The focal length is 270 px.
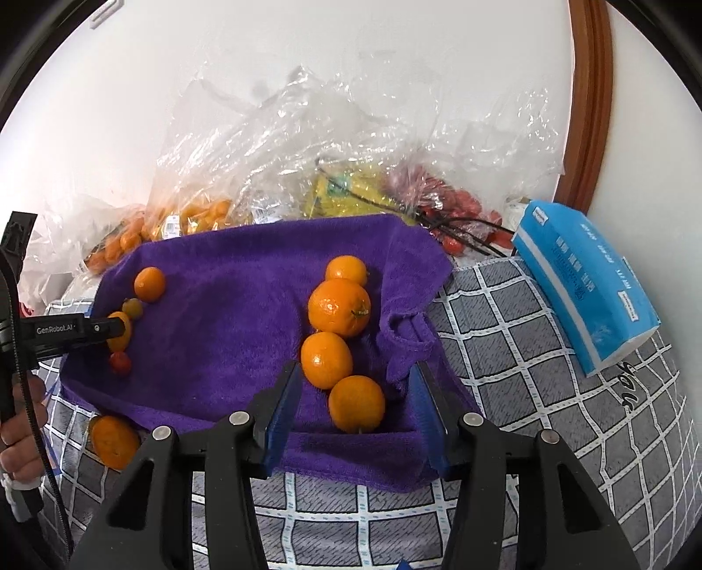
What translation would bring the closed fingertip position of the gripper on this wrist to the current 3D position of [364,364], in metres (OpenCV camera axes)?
(0.005, 0.007, 0.048)

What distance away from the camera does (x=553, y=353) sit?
0.159m

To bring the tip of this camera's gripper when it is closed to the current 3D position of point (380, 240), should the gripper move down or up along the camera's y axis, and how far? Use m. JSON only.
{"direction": "up", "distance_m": 0.089}

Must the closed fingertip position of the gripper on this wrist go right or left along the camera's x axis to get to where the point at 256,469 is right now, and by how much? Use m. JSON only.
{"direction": "left", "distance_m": 0.027}

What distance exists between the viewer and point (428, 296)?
187mm

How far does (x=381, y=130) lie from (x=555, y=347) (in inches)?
9.58

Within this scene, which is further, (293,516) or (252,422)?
(293,516)

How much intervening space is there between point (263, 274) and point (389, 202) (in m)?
0.147

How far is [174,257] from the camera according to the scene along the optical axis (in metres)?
0.264

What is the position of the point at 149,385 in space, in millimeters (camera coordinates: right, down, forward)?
(-171, 72, 168)

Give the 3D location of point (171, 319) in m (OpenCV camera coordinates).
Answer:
(-0.179, 0.020, 0.218)

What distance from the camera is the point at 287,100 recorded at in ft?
0.880

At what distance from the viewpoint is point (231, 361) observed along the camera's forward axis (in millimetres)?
187

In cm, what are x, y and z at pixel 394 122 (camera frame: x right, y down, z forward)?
(3.7, -17.0, 22.0)

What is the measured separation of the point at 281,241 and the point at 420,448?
22.2 cm

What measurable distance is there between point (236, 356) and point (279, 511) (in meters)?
0.118

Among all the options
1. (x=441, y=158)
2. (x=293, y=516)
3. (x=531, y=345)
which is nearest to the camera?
(x=293, y=516)

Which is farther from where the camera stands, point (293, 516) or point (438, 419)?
point (293, 516)

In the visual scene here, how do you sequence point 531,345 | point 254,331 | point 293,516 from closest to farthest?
point 293,516, point 531,345, point 254,331

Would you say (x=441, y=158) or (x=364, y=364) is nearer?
(x=364, y=364)

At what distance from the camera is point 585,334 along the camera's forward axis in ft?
0.489

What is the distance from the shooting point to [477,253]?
0.247 m

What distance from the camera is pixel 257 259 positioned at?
265mm

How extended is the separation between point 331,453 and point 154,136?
48.7 centimetres

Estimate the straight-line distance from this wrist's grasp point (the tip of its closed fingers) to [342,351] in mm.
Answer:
31

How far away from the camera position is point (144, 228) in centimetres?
33.6

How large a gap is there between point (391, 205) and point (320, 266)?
9.8cm
